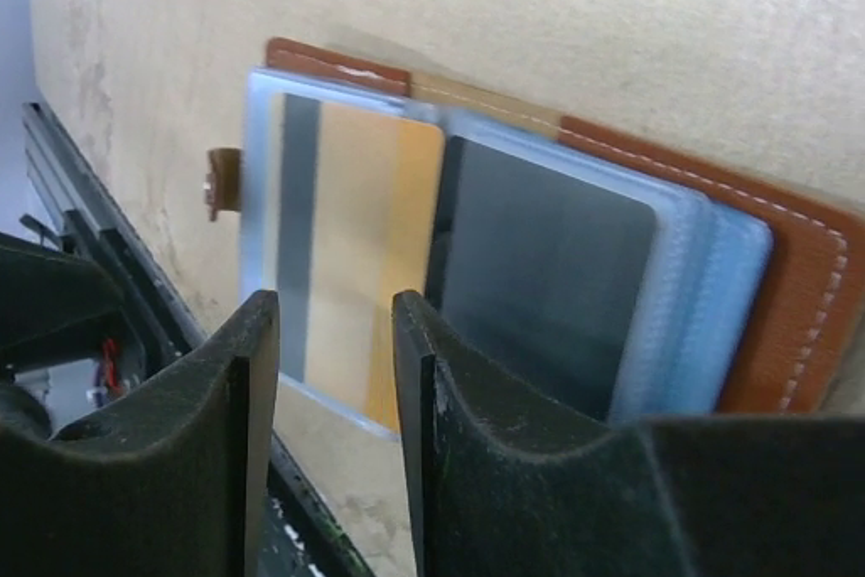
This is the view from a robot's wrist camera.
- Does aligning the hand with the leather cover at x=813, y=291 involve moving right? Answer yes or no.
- Yes
